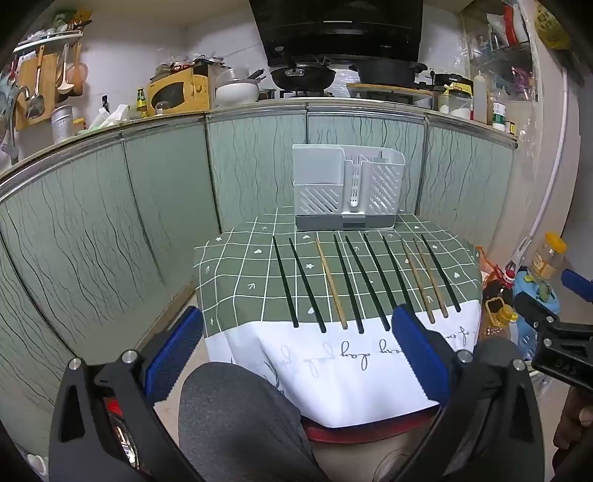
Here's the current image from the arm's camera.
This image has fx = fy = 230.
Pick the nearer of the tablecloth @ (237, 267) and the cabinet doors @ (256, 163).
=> The nearer one is the tablecloth.
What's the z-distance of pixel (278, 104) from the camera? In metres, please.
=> Around 0.750 m.
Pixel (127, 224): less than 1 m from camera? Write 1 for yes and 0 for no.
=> 1
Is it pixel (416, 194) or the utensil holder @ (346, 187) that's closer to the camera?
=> The utensil holder @ (346, 187) is nearer the lens.
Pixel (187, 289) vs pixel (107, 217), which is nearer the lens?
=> Pixel (107, 217), I think.
